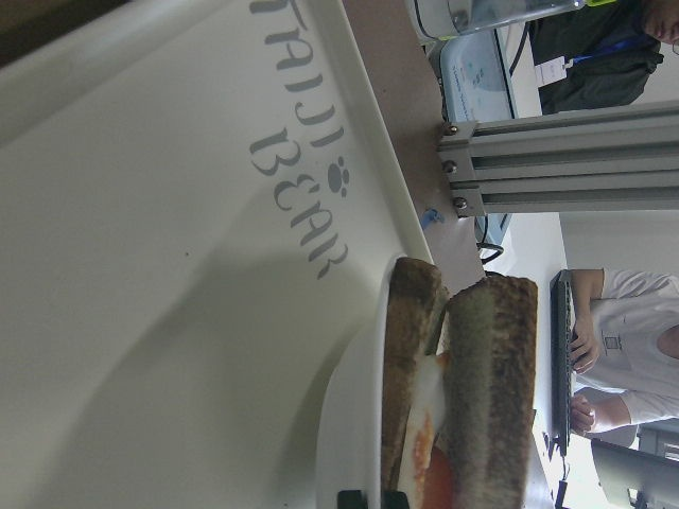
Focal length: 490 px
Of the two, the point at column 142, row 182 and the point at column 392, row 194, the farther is the point at column 392, row 194.
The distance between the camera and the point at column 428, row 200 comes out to 13.3 inches.
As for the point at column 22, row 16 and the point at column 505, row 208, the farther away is the point at column 505, row 208.
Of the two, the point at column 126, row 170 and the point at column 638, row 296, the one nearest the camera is the point at column 126, row 170.
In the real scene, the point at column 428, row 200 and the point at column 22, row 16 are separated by 10.0 inches, point to point.
